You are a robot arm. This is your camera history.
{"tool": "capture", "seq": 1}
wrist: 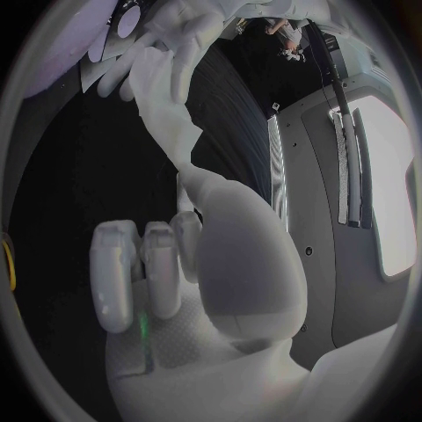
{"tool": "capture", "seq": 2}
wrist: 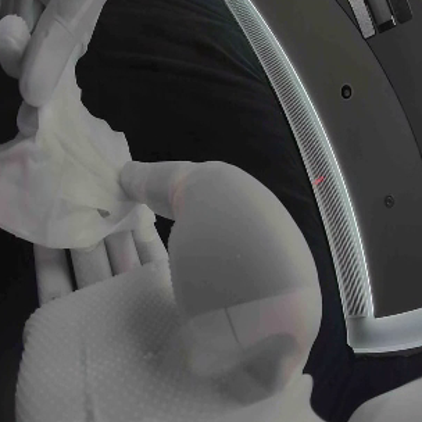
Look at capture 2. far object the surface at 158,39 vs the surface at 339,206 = surface at 339,206
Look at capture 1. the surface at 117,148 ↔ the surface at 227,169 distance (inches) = 30.1
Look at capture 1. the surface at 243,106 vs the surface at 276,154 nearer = surface at 243,106
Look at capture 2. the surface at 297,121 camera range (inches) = 44.6
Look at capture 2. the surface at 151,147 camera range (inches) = 25.7
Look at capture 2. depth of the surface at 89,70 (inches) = 22.5
